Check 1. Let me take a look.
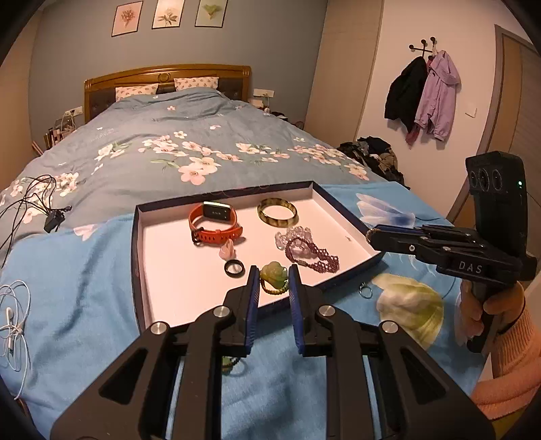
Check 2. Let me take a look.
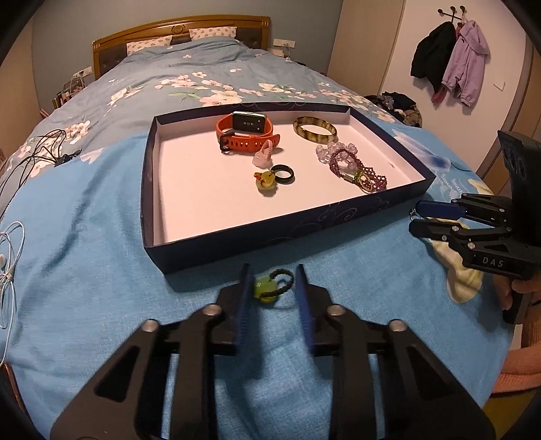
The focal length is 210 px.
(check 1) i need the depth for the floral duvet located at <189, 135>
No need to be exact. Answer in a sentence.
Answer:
Relative to the camera, the floral duvet located at <189, 135> sits at a depth of 81 cm.
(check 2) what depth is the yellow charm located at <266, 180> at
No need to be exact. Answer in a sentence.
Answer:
The yellow charm located at <266, 180> has a depth from the camera of 17 cm.
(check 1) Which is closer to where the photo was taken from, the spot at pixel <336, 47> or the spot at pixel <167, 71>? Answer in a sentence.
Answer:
The nearer to the camera, of the spot at pixel <336, 47> and the spot at pixel <167, 71>, is the spot at pixel <167, 71>.
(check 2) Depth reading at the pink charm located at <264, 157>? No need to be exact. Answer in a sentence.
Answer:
The distance between the lens and the pink charm located at <264, 157> is 20 cm.
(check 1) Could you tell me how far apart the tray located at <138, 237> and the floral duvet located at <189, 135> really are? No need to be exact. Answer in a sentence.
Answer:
Between the tray located at <138, 237> and the floral duvet located at <189, 135>, the distance is 73 cm.
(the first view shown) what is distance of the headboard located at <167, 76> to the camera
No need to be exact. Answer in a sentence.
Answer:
The headboard located at <167, 76> has a depth from the camera of 149 cm.
